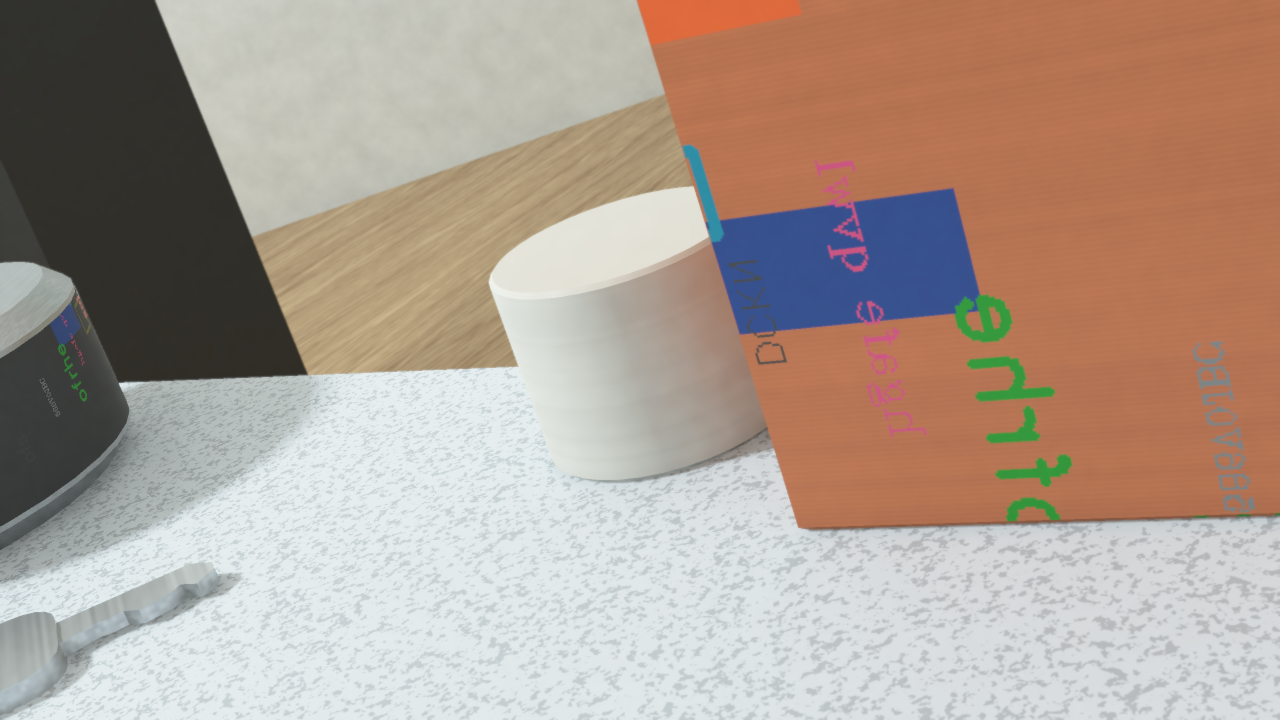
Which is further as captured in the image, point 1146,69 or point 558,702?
point 558,702

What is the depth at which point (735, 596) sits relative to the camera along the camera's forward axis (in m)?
0.201

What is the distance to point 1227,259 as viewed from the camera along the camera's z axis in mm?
171

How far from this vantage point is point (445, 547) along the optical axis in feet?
0.781

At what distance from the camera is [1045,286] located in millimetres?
181

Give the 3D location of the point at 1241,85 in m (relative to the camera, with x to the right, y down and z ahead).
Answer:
(0.057, -0.026, 0.163)

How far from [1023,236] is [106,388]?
0.634 ft

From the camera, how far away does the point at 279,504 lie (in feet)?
0.891

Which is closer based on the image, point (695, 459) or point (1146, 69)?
point (1146, 69)

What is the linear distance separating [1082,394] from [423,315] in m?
2.599

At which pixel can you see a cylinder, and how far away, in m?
[628,340], 0.230 m

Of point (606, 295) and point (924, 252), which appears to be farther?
point (606, 295)

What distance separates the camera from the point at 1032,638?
0.175 metres

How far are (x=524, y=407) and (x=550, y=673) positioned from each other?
8.5 centimetres

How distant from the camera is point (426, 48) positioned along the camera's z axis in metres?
3.582

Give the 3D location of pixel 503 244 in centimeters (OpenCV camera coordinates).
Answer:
(-23.9, -20.2, 299.3)

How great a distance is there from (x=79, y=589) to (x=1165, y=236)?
0.570ft

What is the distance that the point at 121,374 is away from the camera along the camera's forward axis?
1.656m
